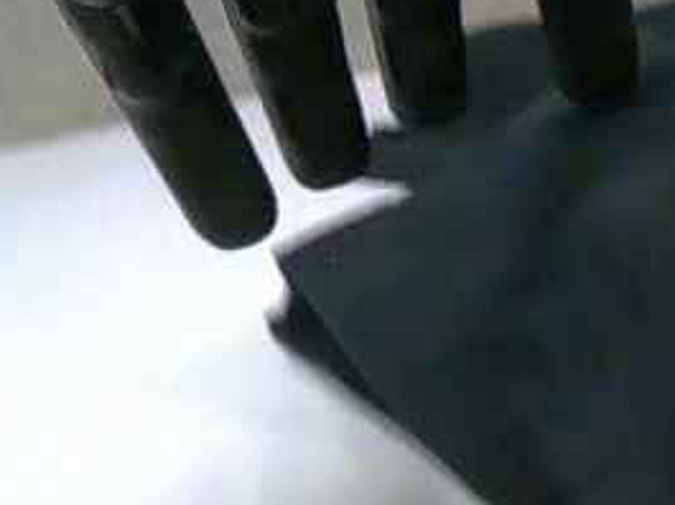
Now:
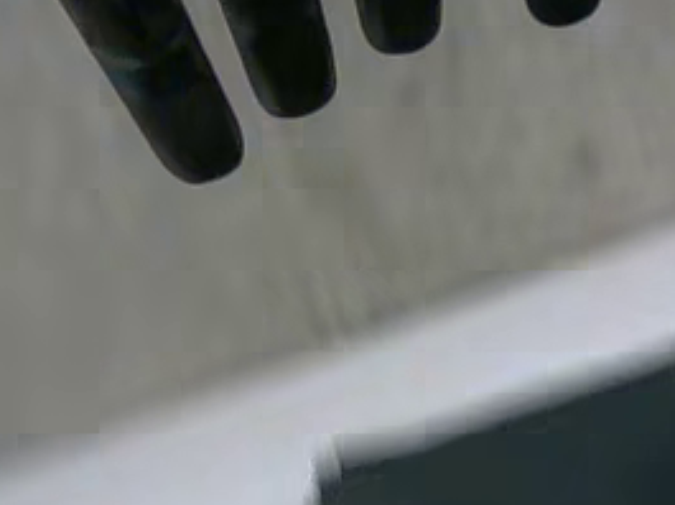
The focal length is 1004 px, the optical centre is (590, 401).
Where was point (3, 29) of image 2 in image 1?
out of view
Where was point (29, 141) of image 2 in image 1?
out of view
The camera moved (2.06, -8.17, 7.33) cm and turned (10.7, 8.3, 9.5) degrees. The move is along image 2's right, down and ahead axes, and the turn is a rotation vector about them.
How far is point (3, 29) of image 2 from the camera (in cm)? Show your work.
In image 1: out of view, so can't triangulate
Estimated depth ~ 54.1 cm
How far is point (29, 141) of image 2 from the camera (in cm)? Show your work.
In image 1: out of view, so can't triangulate
Estimated depth ~ 55.9 cm
